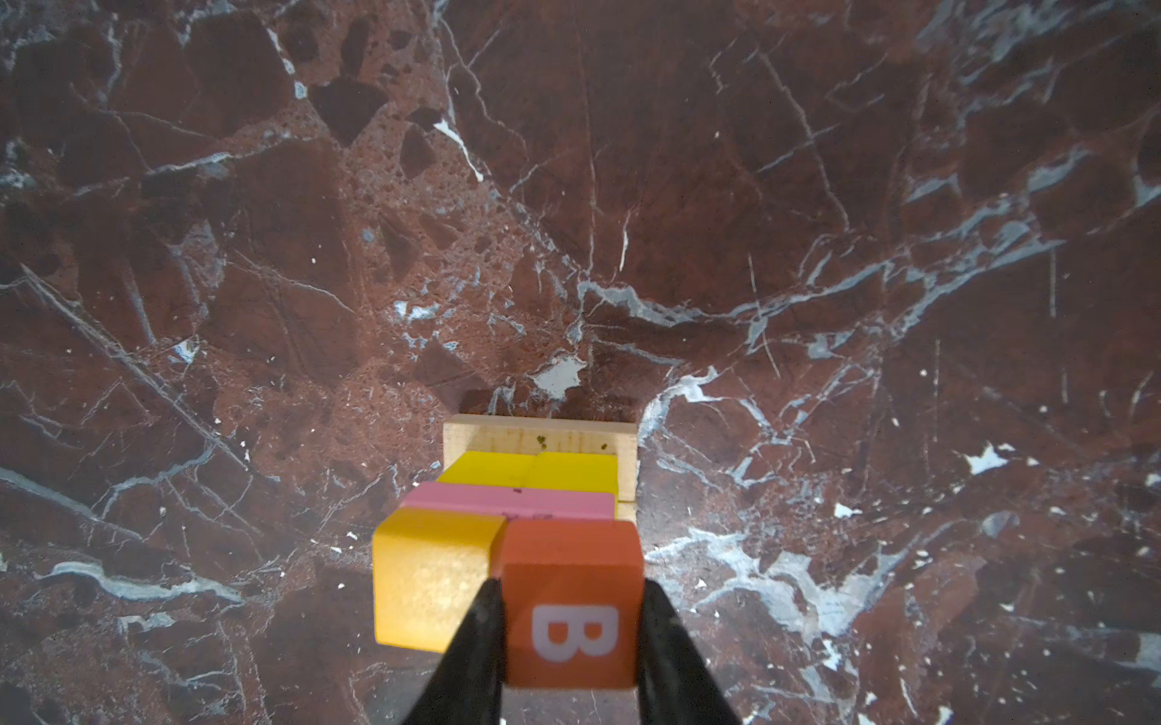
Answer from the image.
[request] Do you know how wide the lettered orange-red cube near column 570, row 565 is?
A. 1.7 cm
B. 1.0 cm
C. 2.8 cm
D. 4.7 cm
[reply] C
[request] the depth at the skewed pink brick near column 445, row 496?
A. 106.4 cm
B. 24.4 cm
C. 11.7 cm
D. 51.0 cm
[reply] C
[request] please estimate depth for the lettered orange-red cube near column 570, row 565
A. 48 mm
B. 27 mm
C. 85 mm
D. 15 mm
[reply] C
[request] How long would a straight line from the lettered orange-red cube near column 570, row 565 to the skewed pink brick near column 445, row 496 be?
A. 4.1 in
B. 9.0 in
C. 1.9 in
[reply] C
